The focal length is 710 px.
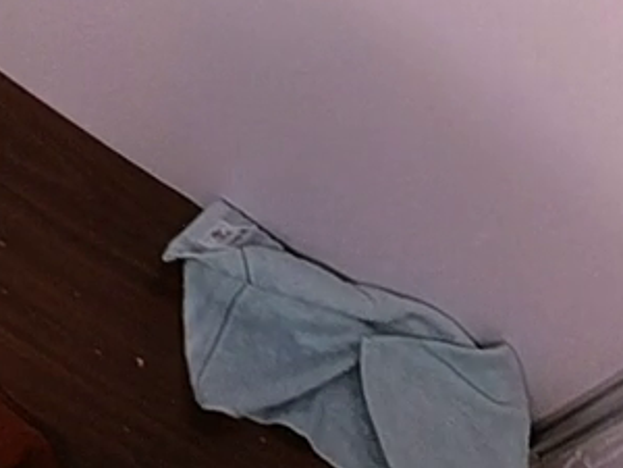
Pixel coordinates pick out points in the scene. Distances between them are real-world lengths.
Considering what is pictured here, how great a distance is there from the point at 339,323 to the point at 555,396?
230 millimetres

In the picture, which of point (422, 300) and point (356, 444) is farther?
point (422, 300)

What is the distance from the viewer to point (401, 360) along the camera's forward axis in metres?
0.579

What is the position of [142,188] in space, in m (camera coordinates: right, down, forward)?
(-0.146, -0.038, 0.595)

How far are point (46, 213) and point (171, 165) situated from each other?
0.117 m

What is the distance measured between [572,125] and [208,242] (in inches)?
11.43

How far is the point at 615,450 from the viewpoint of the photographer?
0.576m

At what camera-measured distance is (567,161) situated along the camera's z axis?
47.2 centimetres

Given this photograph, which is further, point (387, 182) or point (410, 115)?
point (387, 182)

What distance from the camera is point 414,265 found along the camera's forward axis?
0.581 m

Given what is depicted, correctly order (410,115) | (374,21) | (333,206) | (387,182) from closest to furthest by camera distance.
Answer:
1. (374,21)
2. (410,115)
3. (387,182)
4. (333,206)

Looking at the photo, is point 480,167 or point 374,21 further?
point 480,167

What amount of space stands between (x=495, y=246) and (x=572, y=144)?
4.45 inches

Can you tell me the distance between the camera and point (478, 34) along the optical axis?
0.436m

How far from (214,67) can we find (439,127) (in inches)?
6.85

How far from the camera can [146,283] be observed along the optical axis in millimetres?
543

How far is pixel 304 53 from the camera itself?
48.7cm

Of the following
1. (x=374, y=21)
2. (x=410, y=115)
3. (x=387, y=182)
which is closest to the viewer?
(x=374, y=21)

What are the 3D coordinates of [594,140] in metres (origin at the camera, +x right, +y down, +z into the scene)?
(0.195, -0.064, 0.455)

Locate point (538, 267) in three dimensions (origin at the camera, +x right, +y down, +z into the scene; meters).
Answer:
(0.180, 0.028, 0.541)

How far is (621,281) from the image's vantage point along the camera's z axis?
0.525 metres

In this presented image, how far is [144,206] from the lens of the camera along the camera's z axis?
0.584 metres

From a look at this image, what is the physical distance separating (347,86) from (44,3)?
26.3 cm
